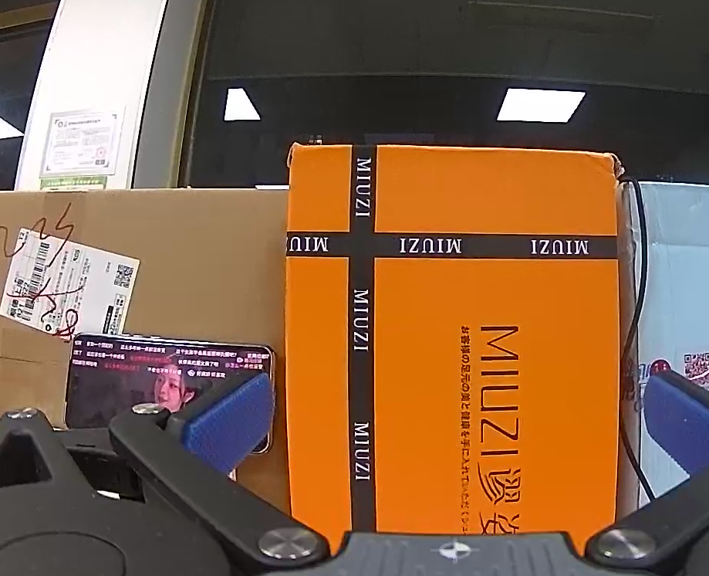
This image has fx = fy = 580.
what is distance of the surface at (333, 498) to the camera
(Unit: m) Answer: 0.33
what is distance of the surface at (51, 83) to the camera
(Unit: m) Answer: 1.81
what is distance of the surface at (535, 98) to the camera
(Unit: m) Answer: 2.65
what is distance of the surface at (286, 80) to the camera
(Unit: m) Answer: 2.46
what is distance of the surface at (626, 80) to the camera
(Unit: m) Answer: 2.64
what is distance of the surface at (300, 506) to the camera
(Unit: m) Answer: 0.33
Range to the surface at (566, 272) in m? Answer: 0.33
